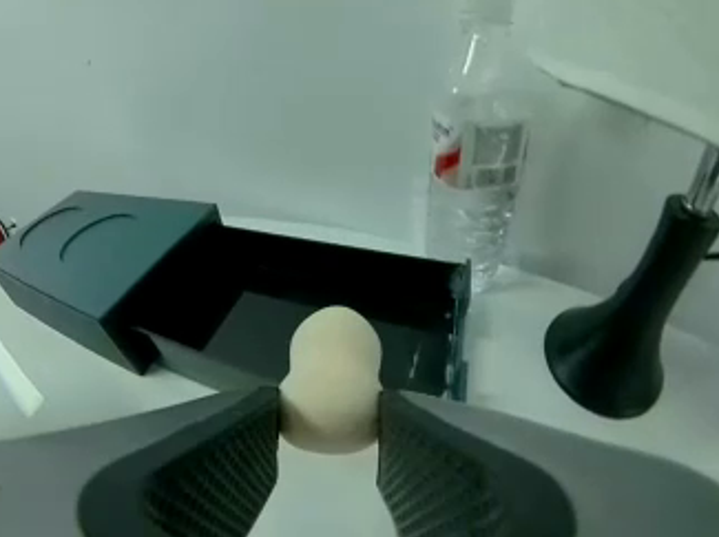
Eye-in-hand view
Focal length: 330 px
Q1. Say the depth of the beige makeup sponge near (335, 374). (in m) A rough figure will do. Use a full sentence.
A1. The range from the camera to the beige makeup sponge near (335, 374) is 0.12 m.

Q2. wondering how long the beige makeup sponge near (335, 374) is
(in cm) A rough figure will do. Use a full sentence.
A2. At full length, the beige makeup sponge near (335, 374) measures close to 6 cm.

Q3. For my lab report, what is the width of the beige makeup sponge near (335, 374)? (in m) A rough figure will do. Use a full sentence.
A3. From the image, the width of the beige makeup sponge near (335, 374) is estimated at 0.03 m.

